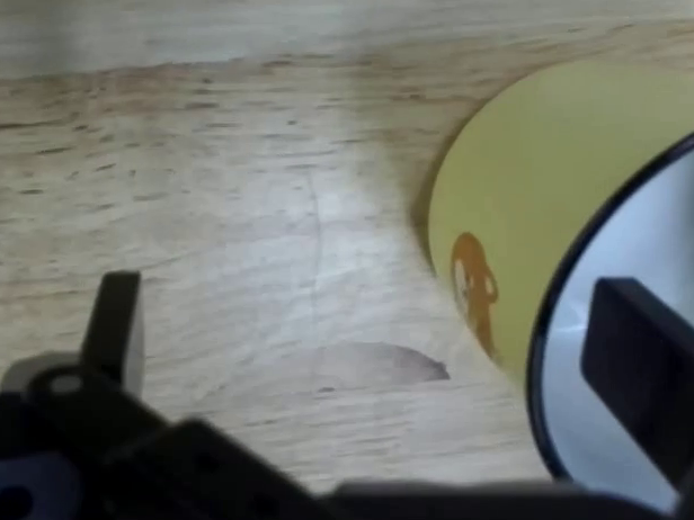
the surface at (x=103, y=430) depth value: 0.103 metres
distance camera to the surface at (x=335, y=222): 0.234 metres
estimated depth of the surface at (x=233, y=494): 0.088 metres
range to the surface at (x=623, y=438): 0.203 metres
